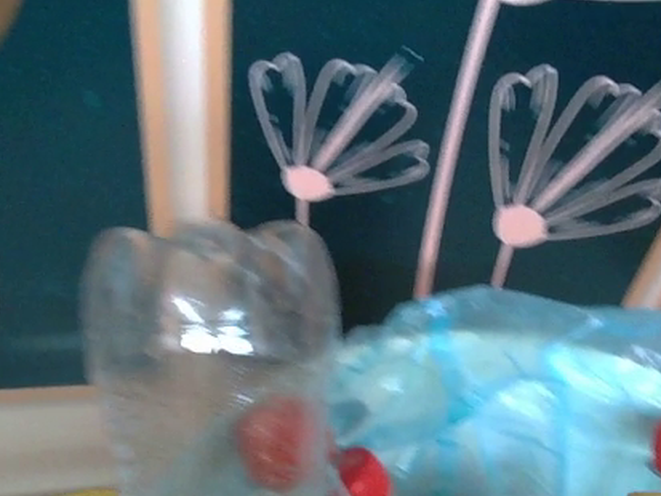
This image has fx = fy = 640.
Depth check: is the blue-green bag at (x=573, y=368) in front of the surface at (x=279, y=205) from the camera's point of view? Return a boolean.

true

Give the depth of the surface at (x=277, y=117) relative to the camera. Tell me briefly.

34.7 centimetres or so.

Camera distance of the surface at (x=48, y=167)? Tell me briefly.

About 34.4 centimetres.

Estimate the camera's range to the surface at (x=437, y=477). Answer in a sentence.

I'd estimate 26.9 centimetres.

